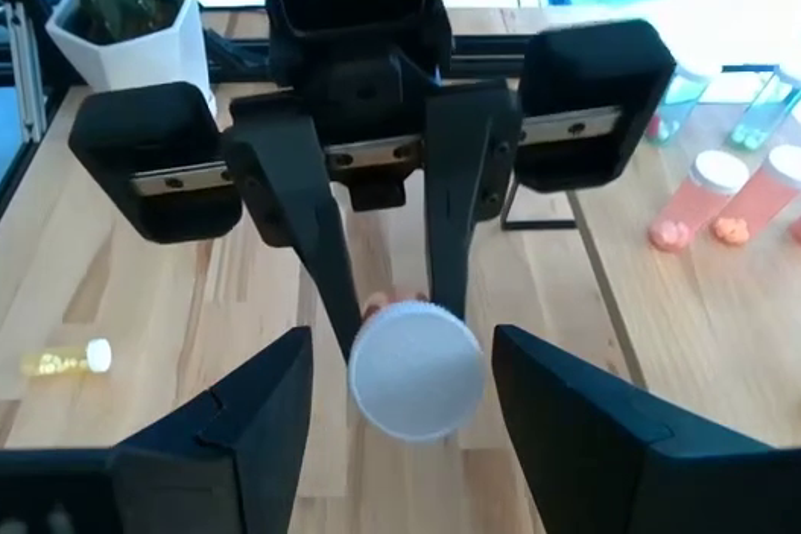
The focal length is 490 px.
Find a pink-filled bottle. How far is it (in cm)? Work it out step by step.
Position in the image: (716, 177)
Opposite edges: (652, 244), (733, 157)
Span in pixels = √((733 − 652)² + (244 − 157)²) = 119 px
Actual span ≈ 6.4 cm
Depth = focal length × actual span ÷ span in pixels = 490 × 6.4 ÷ 119 = 26.4 cm
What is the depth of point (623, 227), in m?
0.32
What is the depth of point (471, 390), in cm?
10.7
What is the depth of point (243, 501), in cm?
6.2
